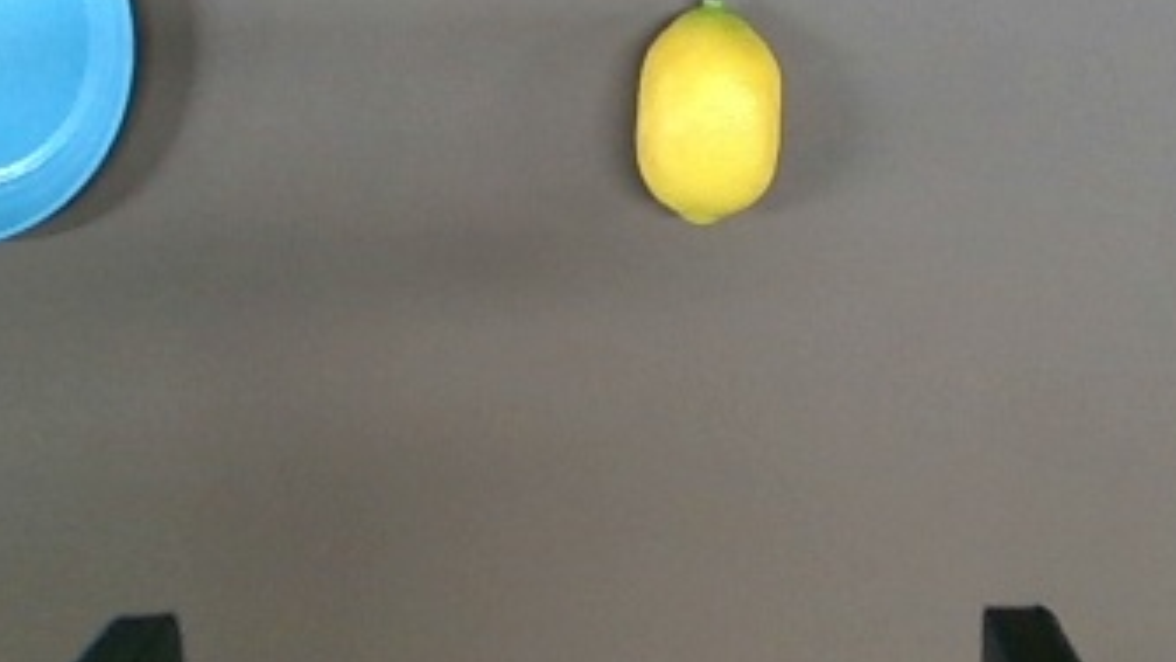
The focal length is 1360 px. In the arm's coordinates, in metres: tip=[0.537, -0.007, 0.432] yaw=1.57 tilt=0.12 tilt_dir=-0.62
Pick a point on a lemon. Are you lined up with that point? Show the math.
Lemon: at (705, 113)
Where the gripper would land: (704, 84)
Gap right in the picture ~ 0.001 m
Gap up in the picture ~ -0.011 m
Picture right, in the arm's axes = (cos(yaw), sin(yaw)) = (cos(1.57), sin(1.57)) = (0.001, 1.000)
Picture up, in the arm's axes = (-sin(yaw), cos(yaw)) = (-1.000, 0.001)
Move = gap right * picture right + gap up * picture up = 0.001 * (0.001, 1.000) + (-0.011) * (-1.000, 0.001) = (0.011, 0.001) m
Target = tip + move = (0.537, -0.007) + (0.011, 0.001) = (0.548, -0.006) m
Length of the move = sqrt(0.011**2 + 0.001**2) = 0.011 m
Lined up (within 0.02 m)? 0.011 < 0.02, so yes
